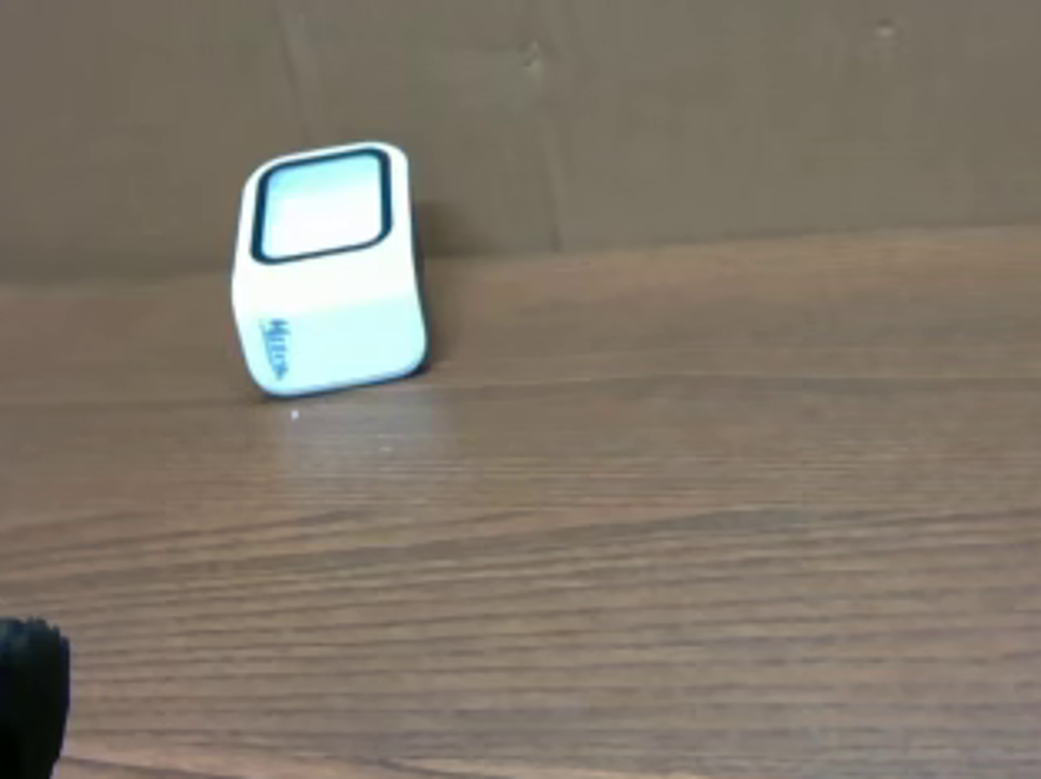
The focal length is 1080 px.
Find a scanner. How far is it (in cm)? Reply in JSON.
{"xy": [333, 266], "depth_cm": 51.6}
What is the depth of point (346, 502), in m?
0.452
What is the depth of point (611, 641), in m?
0.357
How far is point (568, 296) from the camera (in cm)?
59.8
